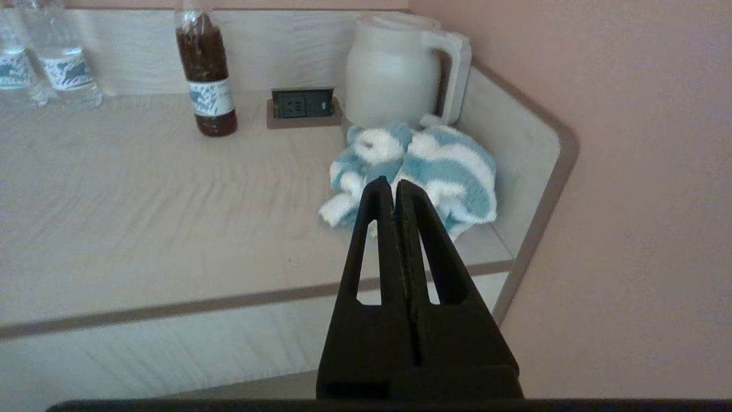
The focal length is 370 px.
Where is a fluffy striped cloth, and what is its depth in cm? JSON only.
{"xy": [436, 158], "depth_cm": 38.4}
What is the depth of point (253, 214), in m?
0.459
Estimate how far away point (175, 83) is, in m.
0.707
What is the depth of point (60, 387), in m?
0.379
